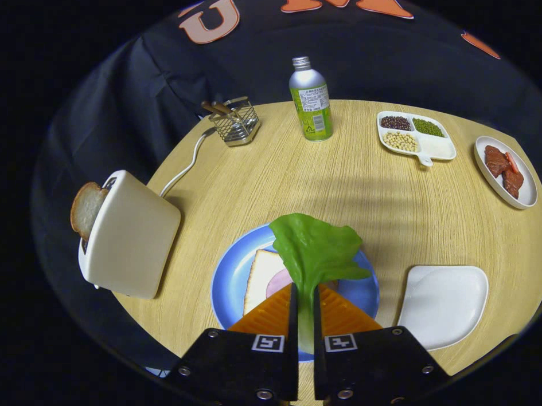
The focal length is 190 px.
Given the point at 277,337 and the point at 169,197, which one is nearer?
the point at 277,337

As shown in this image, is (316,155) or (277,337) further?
(316,155)

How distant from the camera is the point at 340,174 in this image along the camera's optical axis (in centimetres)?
29.0

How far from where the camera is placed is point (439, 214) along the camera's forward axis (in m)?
0.190

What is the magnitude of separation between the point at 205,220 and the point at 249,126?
260mm

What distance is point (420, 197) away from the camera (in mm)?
216

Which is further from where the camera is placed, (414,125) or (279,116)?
(279,116)

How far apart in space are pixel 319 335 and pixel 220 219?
0.284m

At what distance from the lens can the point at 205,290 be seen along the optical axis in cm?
25.6

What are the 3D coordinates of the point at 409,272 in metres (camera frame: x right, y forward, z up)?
(0.164, 0.167, -0.097)

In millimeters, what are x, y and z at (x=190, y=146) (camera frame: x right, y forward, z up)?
(-264, 542, 206)

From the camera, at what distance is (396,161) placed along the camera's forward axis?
0.264 metres

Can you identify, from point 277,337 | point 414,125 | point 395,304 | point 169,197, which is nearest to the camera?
point 277,337

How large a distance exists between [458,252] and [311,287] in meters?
0.221

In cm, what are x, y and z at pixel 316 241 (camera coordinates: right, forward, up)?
(4.0, 15.9, -4.0)

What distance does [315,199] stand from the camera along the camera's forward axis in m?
0.283

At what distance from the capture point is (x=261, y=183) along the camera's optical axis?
0.341 m

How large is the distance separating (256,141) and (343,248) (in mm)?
356

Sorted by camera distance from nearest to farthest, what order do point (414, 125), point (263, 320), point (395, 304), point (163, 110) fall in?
point (263, 320) < point (395, 304) < point (414, 125) < point (163, 110)

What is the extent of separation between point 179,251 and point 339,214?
296mm

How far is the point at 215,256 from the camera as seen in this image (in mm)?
286

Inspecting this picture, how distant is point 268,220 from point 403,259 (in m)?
0.206

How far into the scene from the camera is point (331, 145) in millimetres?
336
